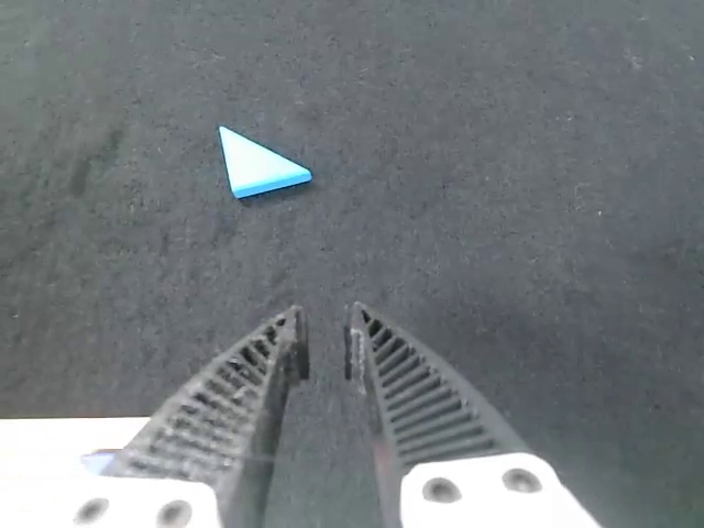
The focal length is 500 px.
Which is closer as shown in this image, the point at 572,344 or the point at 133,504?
the point at 133,504

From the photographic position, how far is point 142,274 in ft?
0.69

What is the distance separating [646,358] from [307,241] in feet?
0.46

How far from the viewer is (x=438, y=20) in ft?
0.84

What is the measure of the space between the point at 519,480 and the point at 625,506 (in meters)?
0.12

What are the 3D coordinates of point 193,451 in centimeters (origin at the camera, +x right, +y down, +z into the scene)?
(-2.6, 3.3, 8.4)

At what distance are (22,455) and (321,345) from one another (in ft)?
0.38

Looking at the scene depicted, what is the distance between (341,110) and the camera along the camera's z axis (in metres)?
0.24

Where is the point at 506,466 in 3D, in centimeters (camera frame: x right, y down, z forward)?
(2.5, 3.3, 7.9)

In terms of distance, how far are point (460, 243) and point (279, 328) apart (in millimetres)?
113

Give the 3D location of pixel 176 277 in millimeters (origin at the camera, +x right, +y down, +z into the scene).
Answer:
(-70, 9, 209)

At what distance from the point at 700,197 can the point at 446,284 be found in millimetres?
116

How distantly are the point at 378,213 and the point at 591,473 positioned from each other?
125 mm

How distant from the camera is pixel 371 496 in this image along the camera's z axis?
175 mm

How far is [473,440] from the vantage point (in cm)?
8.8

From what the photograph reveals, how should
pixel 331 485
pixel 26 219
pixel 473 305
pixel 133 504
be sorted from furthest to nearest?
pixel 26 219 → pixel 473 305 → pixel 331 485 → pixel 133 504

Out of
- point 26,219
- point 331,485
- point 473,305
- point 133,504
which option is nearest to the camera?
point 133,504

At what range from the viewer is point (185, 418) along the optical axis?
90mm

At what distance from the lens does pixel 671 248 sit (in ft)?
0.67

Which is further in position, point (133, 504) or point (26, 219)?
point (26, 219)

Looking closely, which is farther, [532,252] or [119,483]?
[532,252]

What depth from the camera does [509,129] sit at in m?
0.23

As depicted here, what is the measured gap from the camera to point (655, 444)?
17.7 centimetres
